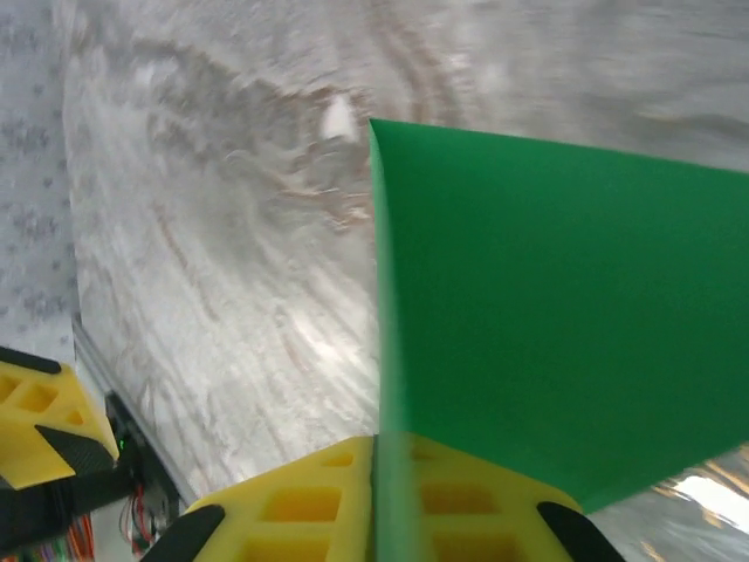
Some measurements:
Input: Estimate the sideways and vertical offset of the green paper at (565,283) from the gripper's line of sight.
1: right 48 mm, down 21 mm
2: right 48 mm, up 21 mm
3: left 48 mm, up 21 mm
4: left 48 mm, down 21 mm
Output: 2: right 48 mm, up 21 mm
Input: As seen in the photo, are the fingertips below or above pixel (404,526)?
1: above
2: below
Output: 1: above
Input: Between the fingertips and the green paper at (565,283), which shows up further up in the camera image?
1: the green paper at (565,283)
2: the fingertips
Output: 1: the green paper at (565,283)
